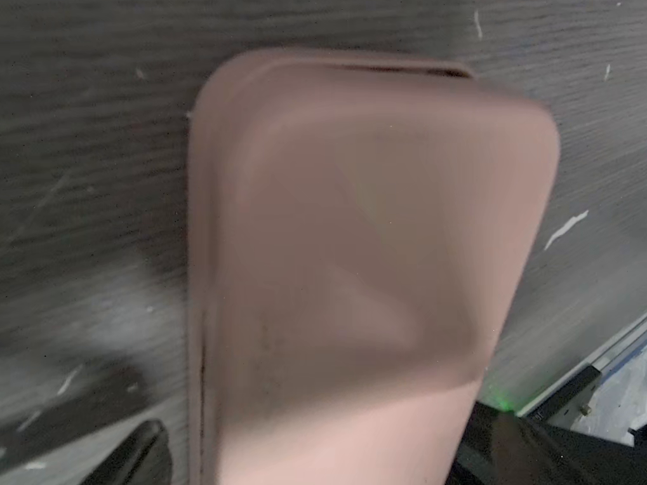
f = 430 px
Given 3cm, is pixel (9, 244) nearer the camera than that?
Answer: No.
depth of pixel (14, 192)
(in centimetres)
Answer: Close to 6.6cm.
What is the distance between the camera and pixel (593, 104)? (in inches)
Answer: Somewhere near 6.4in.
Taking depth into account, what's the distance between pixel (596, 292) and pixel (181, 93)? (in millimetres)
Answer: That's roughly 301mm.
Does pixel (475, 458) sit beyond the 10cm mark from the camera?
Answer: Yes.
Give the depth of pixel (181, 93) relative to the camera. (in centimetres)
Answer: Maybe 7.4cm.
